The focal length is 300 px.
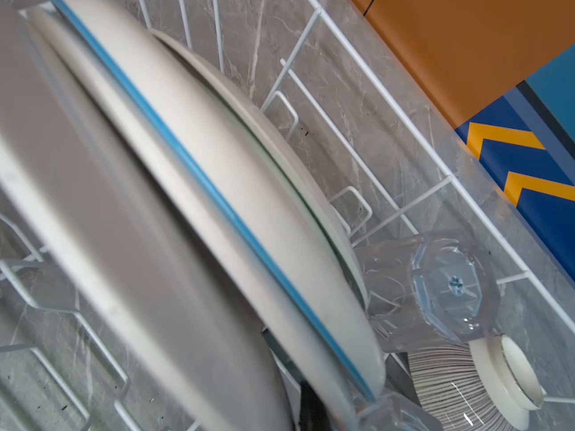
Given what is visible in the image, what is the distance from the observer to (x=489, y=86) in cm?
38.0

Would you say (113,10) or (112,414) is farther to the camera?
(112,414)

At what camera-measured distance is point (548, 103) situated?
0.347 metres

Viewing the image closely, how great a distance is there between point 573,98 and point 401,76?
0.185m

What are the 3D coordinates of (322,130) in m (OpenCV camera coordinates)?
(0.038, -0.086, 0.329)

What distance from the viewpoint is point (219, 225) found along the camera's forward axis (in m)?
0.067

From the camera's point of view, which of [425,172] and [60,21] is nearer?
[60,21]

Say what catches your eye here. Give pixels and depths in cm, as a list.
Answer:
- blue-rimmed plate (242,189): 7.1 cm
- ribbed bowl (469,393): 20.5 cm

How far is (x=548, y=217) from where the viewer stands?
41.1 centimetres

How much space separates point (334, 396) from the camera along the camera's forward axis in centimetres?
7.4

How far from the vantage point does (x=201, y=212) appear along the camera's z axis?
0.067m

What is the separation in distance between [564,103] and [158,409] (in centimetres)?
48.7

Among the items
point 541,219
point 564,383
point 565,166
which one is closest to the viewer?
point 564,383

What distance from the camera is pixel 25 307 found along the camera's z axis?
0.200 metres

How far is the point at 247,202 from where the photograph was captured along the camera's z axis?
70 mm

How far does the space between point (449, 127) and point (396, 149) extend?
0.105 meters

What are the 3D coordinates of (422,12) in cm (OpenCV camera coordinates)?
(17.3, -24.2, 39.1)

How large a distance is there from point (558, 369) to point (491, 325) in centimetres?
26.7
